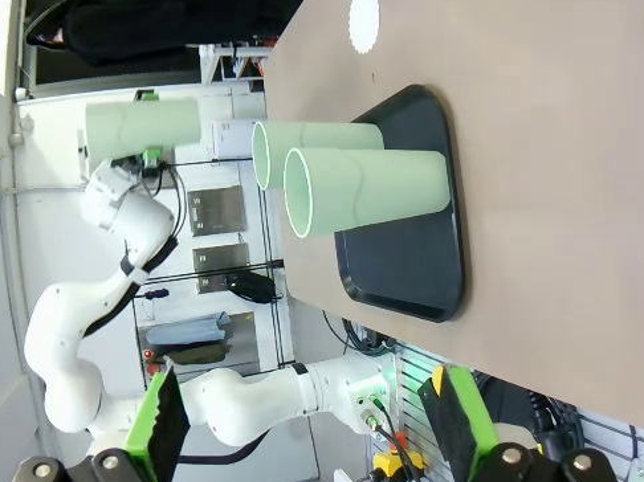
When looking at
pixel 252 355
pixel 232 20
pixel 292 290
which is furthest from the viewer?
pixel 252 355

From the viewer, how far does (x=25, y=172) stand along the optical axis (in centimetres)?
374.3

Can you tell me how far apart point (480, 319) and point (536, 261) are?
0.344 feet

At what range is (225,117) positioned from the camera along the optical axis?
4.365 meters

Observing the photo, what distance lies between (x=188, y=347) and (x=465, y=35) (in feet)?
12.852

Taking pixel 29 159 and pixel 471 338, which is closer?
pixel 471 338

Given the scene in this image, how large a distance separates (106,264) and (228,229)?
116.1cm

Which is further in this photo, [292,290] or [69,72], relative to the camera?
[69,72]

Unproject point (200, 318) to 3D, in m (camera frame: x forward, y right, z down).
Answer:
(4.053, -1.050, 0.674)

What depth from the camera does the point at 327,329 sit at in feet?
11.765

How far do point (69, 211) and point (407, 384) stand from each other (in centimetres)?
386.3

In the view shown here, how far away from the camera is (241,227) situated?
4.380m

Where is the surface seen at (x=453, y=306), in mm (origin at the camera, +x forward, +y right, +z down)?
(484, 137, 67)

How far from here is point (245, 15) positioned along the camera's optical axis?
2230 mm

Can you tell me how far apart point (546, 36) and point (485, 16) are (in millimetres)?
80

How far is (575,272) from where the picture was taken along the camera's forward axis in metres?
0.341

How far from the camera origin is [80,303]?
838 mm

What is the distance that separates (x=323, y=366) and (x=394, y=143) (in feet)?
1.871

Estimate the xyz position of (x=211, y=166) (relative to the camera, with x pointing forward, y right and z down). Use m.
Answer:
(4.285, -1.007, -0.687)

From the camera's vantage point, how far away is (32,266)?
3758mm

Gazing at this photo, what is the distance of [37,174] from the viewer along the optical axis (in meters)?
3.783

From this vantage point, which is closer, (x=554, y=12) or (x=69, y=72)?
(x=554, y=12)

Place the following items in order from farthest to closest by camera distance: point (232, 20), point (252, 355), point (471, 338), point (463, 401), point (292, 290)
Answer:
point (252, 355)
point (232, 20)
point (292, 290)
point (471, 338)
point (463, 401)
